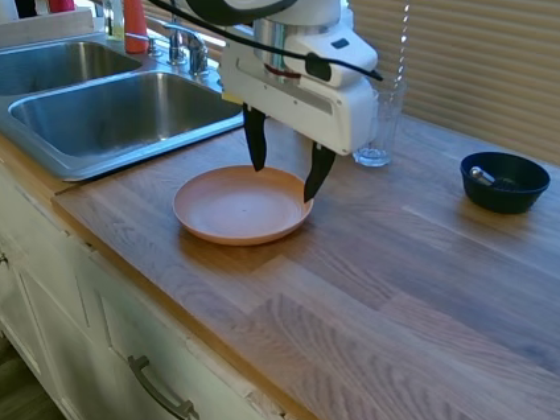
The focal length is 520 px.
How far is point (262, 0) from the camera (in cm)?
43.0
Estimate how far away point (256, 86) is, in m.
0.586
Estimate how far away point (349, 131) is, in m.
0.516
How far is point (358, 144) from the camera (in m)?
0.530
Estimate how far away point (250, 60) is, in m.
0.575
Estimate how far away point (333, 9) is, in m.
0.491
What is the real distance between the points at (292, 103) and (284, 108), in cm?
1.5
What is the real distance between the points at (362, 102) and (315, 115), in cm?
5.7
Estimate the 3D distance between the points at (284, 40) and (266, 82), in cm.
8.3
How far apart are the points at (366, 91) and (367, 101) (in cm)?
0.9
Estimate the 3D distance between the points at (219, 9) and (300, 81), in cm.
13.7
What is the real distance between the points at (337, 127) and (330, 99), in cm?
2.9
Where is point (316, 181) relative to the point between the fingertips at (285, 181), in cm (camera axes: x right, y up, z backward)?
3.5, -0.2, 5.5
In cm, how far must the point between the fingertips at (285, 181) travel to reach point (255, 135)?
6.9
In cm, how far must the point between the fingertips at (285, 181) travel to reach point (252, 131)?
7.5
